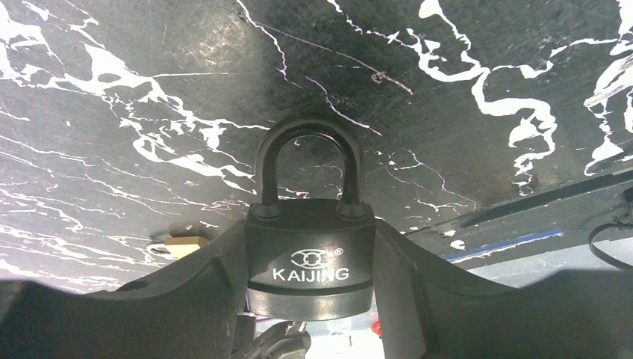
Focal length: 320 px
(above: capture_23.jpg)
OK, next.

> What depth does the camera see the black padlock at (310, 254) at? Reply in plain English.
The depth is 128 millimeters.
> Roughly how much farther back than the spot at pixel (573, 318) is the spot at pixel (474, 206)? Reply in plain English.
206 millimeters.
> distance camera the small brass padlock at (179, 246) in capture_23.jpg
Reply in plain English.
268 millimeters or so.
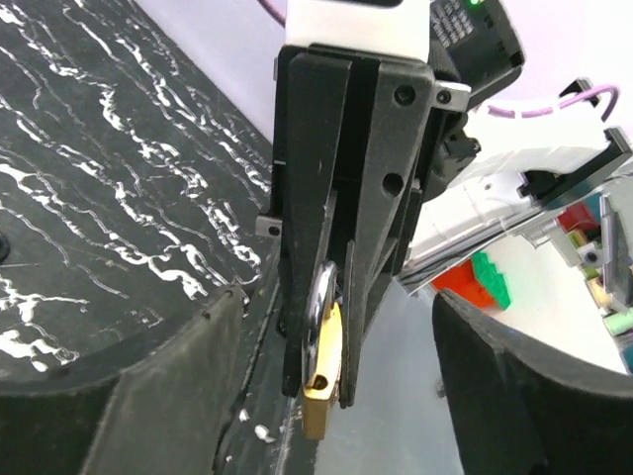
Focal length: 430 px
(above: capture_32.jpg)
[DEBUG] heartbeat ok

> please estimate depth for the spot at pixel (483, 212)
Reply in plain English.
Depth: 504 millimeters.
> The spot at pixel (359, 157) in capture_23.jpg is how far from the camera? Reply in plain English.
About 128 millimeters from the camera.
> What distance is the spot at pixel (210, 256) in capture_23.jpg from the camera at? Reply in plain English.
About 95 millimeters from the camera.
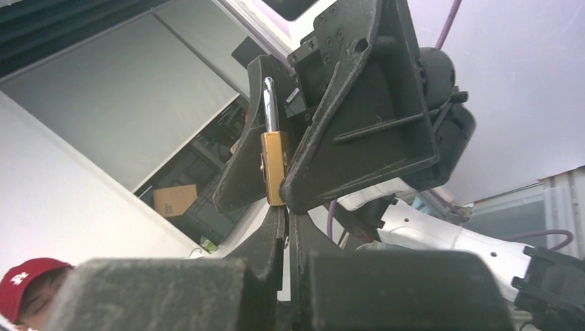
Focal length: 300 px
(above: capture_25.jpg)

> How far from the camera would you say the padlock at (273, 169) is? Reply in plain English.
I'd estimate 128 millimeters.
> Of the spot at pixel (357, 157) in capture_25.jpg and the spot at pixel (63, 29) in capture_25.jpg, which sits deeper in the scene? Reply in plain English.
Probably the spot at pixel (63, 29) in capture_25.jpg.
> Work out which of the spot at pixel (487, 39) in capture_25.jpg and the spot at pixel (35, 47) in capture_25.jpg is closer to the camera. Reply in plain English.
Going with the spot at pixel (487, 39) in capture_25.jpg.
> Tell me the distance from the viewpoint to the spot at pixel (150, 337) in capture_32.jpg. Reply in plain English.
That's 97 millimeters.
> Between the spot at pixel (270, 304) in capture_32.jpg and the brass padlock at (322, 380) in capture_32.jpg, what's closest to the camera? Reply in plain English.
Should be the brass padlock at (322, 380) in capture_32.jpg.
